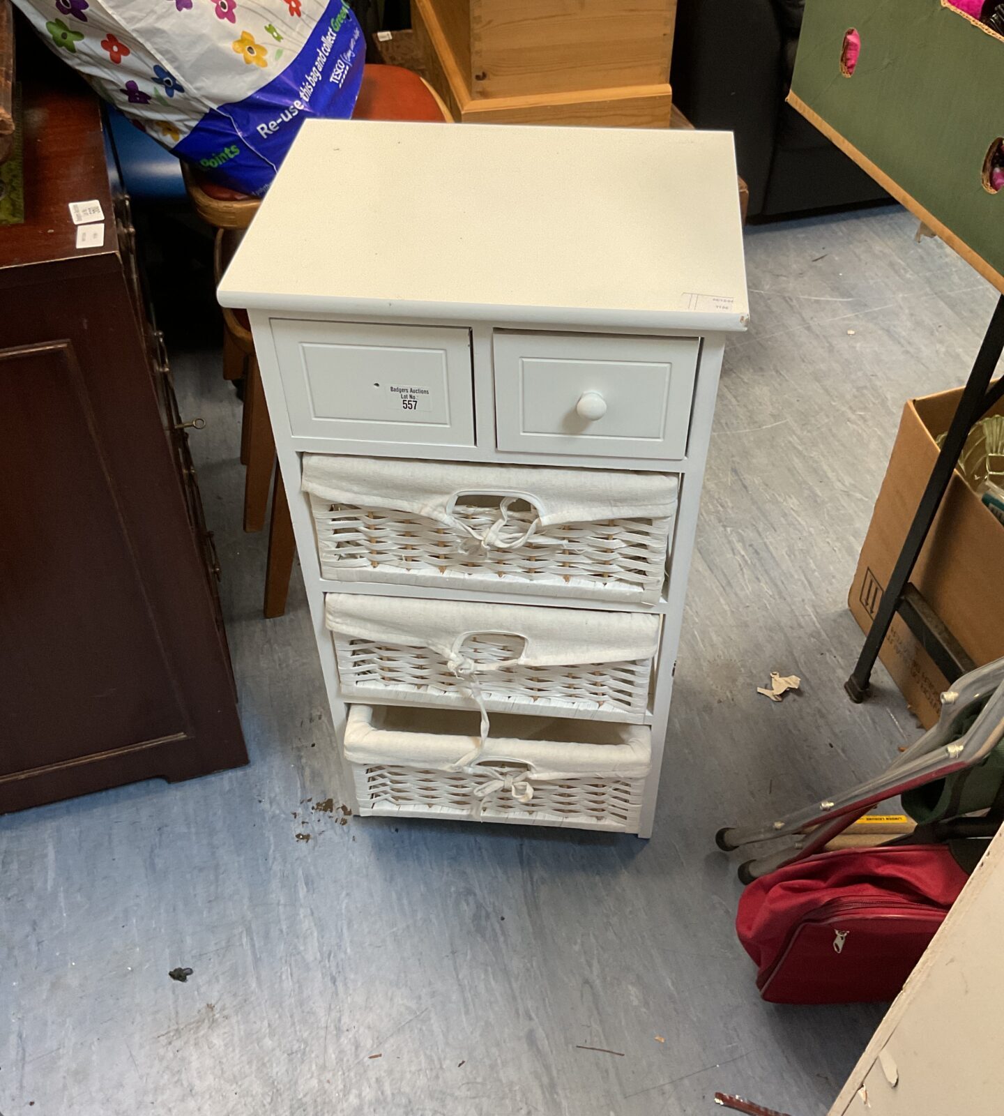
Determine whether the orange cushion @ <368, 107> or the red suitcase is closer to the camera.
The red suitcase.
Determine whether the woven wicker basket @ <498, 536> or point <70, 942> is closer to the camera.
The woven wicker basket @ <498, 536>.
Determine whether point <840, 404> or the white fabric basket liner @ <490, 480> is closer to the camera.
The white fabric basket liner @ <490, 480>.
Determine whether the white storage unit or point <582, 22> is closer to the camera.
The white storage unit.
